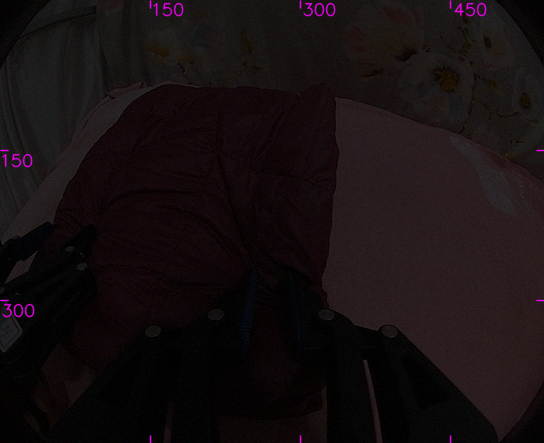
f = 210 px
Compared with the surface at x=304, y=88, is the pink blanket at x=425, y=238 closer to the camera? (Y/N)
Y
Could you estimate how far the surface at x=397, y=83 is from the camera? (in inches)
13.2
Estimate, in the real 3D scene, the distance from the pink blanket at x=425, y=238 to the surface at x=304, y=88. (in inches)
17.0
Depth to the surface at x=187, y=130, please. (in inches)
5.7
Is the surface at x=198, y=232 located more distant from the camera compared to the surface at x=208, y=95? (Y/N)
N
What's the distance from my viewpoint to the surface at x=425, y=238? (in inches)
6.6
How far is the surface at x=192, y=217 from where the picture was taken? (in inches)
4.5
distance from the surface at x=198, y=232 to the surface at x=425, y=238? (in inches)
7.9
